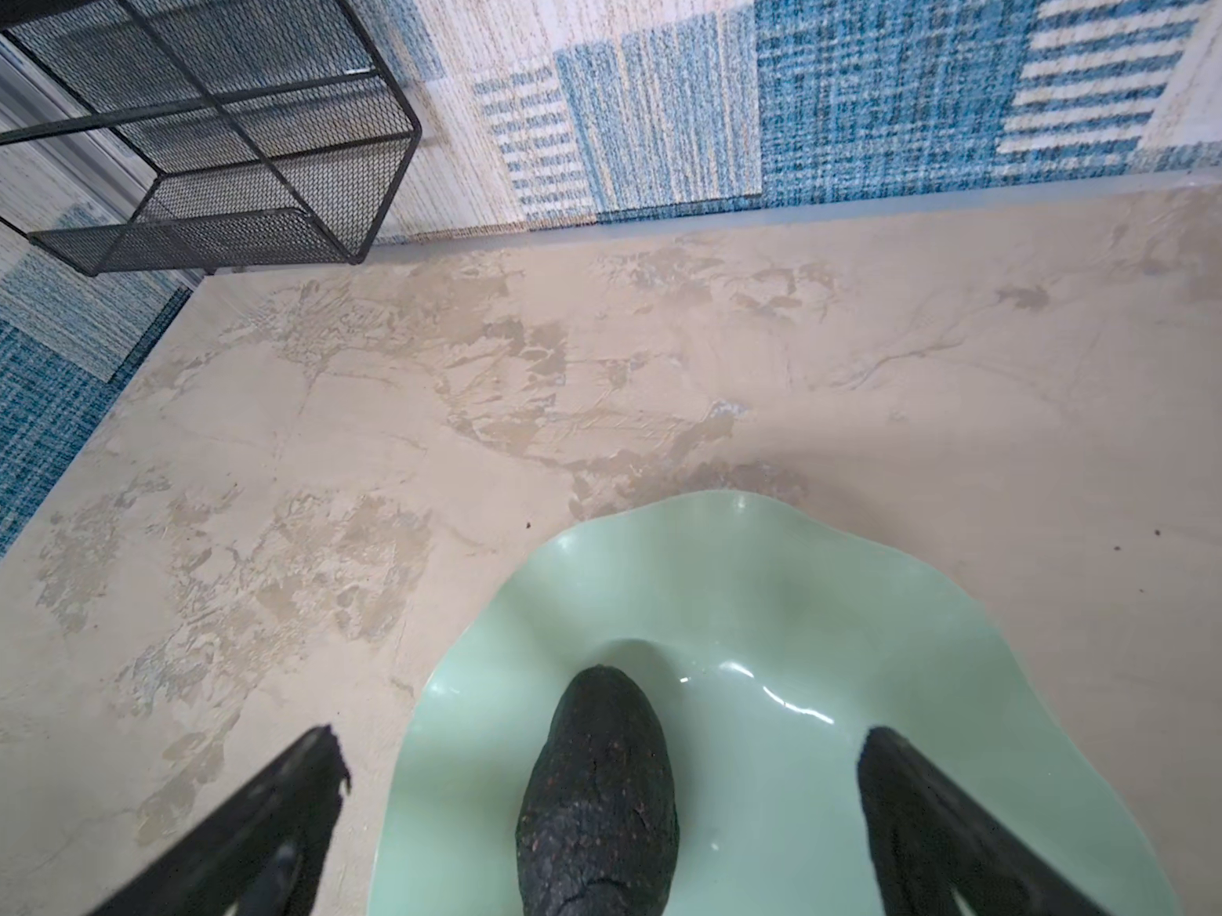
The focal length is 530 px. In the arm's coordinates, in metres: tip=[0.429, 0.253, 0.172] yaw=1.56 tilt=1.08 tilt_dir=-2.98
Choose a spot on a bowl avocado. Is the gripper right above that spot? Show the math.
Bowl avocado: at (602, 813)
Where the gripper would land: (709, 804)
Error right in the image ≈ -0.031 m
Error up in the image ≈ -0.003 m
Image right, in the arm's axes = (cos(yaw), sin(yaw)) = (cos(1.56), sin(1.56)) = (0.011, 1.000)
Image up, in the arm's axes = (-sin(yaw), cos(yaw)) = (-1.000, 0.011)
Move = error right × image right + error up × image up = -0.031 × (0.011, 1.000) + (-0.003) × (-1.000, 0.011) = (0.003, -0.031) m
Goal = tip + move = (0.429, 0.253) + (0.003, -0.031) = (0.432, 0.222) m
Length of the move = √(0.003² + (-0.031)²) = 0.031 m
Lined up (within 0.02 m)? 0.031 ≥ 0.02, so no
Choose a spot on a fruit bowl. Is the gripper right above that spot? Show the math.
Fruit bowl: at (752, 522)
Where the gripper would land: (709, 804)
Error right in the image ≈ 0.034 m
Error up in the image ≈ 0.086 m
Image right, in the arm's axes = (cos(yaw), sin(yaw)) = (cos(1.56), sin(1.56)) = (0.011, 1.000)
Image up, in the arm's axes = (-sin(yaw), cos(yaw)) = (-1.000, 0.011)
Move = error right × image right + error up × image up = 0.034 × (0.011, 1.000) + 0.086 × (-1.000, 0.011) = (-0.086, 0.035) m
Goal = tip + move = (0.429, 0.253) + (-0.086, 0.035) = (0.343, 0.288) m
Length of the move = √((-0.086)² + 0.035²) = 0.093 m
Lined up (within 0.02 m)? 0.093 ≥ 0.02, so no
